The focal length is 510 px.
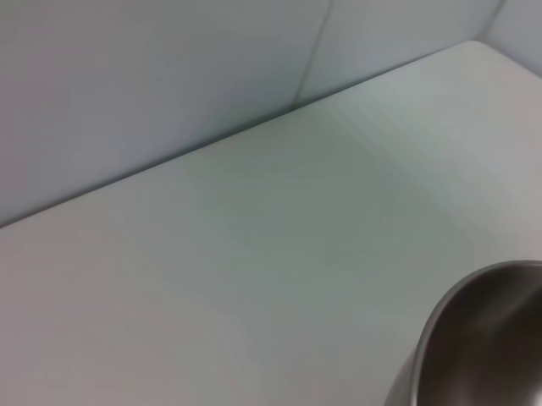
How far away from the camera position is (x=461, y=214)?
475 millimetres

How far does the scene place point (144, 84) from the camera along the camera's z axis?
0.361 metres

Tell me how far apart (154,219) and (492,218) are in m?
0.309

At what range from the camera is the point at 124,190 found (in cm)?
39.5

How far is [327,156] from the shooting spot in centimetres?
48.5

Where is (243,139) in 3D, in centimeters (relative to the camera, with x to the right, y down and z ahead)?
(-2.0, -6.1, 47.3)

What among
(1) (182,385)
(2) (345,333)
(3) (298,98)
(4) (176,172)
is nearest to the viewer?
(1) (182,385)

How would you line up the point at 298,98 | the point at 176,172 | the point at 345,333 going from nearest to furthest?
the point at 345,333
the point at 176,172
the point at 298,98

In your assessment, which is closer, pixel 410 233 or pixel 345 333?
pixel 345 333

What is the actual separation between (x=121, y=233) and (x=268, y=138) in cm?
17.7

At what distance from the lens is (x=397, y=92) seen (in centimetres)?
59.8

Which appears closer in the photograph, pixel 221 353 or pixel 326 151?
pixel 221 353

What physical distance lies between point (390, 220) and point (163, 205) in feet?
0.634

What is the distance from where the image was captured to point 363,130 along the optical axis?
53.0 centimetres

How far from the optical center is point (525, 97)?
67.4 cm

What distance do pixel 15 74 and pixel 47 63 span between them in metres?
0.019

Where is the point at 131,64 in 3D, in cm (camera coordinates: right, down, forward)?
(-8.8, -9.3, 34.1)

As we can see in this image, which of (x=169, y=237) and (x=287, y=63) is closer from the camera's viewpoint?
(x=169, y=237)

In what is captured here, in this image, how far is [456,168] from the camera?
524mm

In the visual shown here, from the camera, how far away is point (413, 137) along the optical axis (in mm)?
544

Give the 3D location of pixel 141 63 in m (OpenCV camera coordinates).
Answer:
(-0.082, -0.095, 0.346)

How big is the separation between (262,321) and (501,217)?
0.271 m
